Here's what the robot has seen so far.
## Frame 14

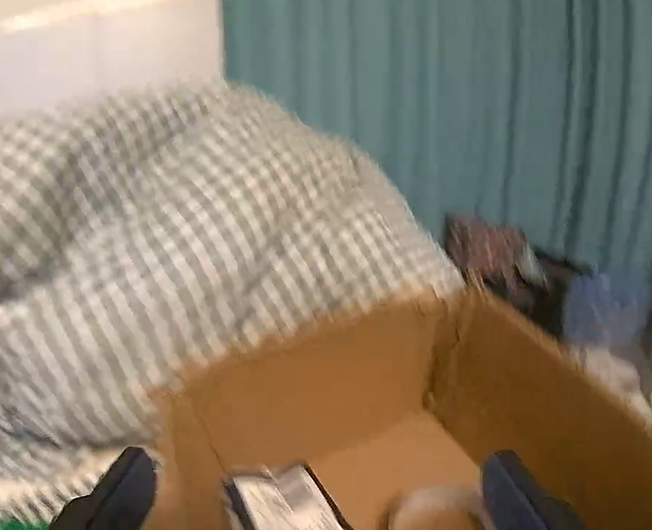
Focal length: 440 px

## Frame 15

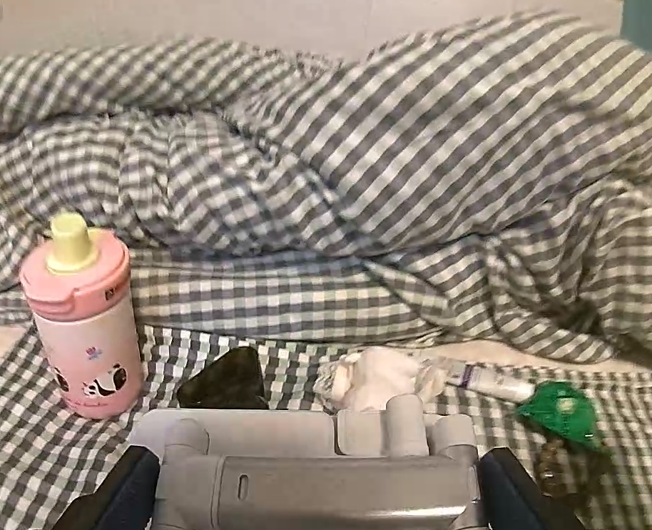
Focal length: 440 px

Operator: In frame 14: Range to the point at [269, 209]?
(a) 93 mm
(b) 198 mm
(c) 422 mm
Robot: c
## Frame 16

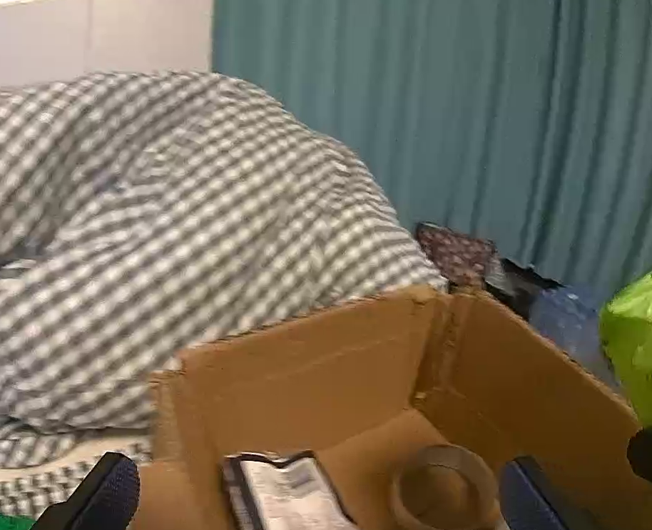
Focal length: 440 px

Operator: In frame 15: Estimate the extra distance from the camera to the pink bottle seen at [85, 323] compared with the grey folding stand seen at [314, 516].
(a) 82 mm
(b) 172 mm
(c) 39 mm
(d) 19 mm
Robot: b
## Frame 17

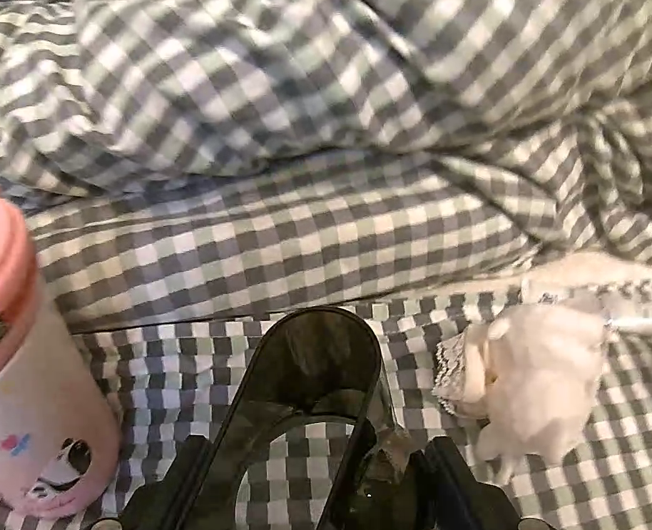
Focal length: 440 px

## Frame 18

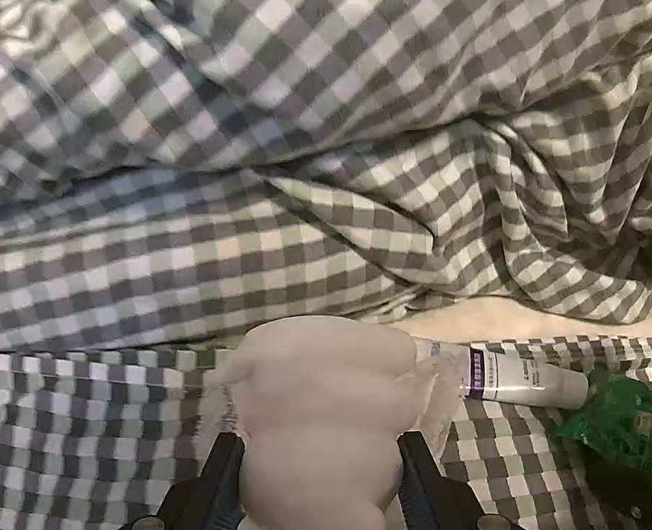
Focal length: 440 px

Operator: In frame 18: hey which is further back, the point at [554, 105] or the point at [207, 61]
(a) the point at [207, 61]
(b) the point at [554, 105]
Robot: b
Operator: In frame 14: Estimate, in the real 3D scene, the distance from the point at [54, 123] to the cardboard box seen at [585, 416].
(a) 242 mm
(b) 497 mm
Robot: b
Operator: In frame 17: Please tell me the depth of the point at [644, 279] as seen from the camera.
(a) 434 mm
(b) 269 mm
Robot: b
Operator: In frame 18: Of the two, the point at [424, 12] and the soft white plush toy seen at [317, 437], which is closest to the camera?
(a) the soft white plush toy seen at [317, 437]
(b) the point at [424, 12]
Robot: a
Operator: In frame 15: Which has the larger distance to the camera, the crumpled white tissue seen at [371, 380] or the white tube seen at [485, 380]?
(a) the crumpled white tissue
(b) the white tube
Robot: b
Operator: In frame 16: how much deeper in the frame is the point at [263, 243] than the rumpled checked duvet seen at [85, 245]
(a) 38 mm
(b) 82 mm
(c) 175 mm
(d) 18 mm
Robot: b
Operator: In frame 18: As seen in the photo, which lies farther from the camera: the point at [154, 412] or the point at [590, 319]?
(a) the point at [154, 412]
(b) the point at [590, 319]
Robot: b
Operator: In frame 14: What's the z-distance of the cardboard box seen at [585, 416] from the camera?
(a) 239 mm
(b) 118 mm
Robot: a
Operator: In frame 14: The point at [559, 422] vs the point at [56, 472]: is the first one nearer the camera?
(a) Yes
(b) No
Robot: a
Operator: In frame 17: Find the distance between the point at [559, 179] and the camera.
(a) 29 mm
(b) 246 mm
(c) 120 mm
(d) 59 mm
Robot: b
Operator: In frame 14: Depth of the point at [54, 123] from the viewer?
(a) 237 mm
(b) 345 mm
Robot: b
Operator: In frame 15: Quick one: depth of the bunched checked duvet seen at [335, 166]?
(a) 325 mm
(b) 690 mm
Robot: a
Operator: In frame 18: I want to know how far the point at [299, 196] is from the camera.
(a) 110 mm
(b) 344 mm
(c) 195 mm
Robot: c
